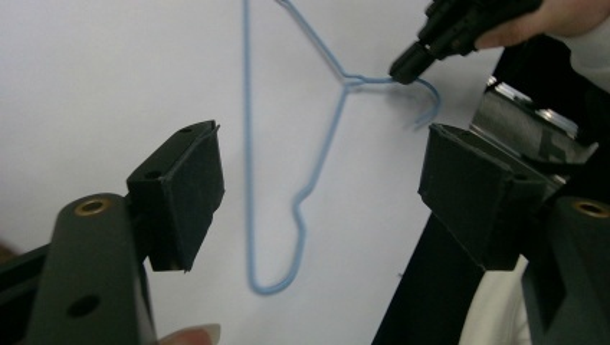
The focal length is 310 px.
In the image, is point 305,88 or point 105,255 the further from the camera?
point 305,88

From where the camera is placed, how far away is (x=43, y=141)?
0.223 meters

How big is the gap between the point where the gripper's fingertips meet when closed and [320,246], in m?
0.141

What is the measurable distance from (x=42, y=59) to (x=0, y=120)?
65 mm

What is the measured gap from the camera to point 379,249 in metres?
0.245

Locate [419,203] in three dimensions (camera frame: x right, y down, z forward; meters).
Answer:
(0.101, 0.027, 0.276)

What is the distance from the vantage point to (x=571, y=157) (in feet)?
4.493

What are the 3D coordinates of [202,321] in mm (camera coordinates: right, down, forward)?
(-64, 92, 192)

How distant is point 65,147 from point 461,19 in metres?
0.341

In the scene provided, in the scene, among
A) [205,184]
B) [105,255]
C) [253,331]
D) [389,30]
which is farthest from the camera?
[389,30]

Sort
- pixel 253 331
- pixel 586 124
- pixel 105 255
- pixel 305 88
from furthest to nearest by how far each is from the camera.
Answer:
1. pixel 586 124
2. pixel 305 88
3. pixel 253 331
4. pixel 105 255

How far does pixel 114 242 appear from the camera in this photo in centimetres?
6.3

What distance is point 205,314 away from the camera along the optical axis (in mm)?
194

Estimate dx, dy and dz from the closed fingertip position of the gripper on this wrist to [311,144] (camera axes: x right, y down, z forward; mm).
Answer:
(1, -21, 172)

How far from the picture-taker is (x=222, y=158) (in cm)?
25.1

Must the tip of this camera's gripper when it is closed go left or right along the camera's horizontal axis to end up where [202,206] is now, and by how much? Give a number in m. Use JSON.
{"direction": "left", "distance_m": 0.036}

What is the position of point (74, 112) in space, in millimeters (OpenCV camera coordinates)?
(-179, -47, 240)

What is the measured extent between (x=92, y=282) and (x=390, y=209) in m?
0.239

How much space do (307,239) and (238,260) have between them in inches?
2.08

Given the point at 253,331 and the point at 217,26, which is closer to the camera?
the point at 253,331

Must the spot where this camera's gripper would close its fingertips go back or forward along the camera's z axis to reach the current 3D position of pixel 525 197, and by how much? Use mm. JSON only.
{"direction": "back", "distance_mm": 31}

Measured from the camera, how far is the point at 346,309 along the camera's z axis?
0.217 meters

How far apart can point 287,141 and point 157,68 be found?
135 mm

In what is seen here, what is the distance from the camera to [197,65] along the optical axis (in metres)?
0.293

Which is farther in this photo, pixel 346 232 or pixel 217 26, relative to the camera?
pixel 217 26

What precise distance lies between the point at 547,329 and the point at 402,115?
0.920 ft

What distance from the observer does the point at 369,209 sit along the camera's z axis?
26.1 centimetres
